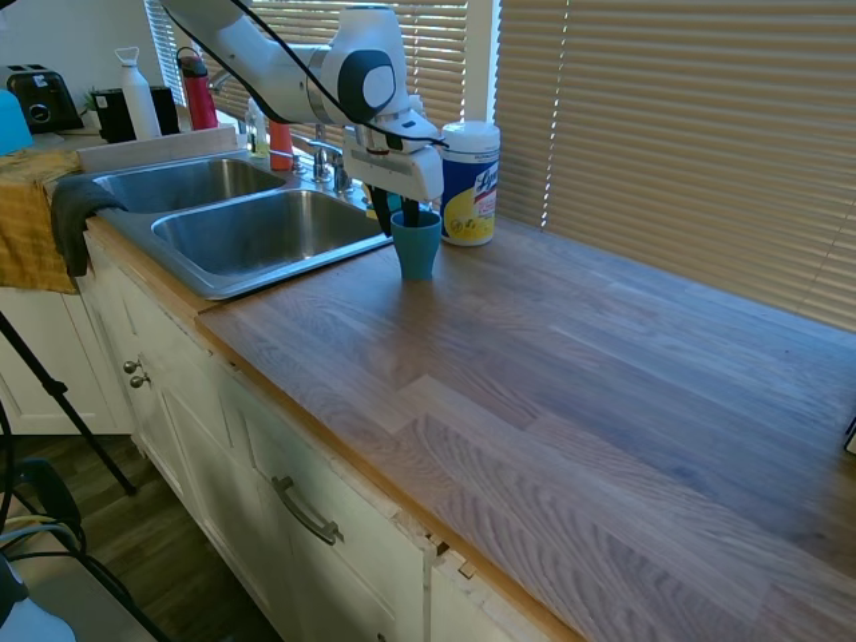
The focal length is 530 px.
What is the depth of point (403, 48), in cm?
70.6
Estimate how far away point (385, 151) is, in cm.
77.3
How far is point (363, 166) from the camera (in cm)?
83.9
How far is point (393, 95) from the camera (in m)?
0.684
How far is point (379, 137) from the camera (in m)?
0.742
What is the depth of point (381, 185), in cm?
82.9
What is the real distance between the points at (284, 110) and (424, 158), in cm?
19.4
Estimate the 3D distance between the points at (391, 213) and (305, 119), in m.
0.242
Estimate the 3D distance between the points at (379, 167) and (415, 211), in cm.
8.6
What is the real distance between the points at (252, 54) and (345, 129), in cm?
23.6
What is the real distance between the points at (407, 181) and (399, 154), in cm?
4.5
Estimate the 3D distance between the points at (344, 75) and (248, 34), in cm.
11.9
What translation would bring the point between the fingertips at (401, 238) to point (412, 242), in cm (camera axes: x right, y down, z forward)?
1.9, 1.1, -2.8
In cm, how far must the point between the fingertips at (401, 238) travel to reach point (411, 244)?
3.6
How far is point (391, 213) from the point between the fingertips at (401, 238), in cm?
4.6
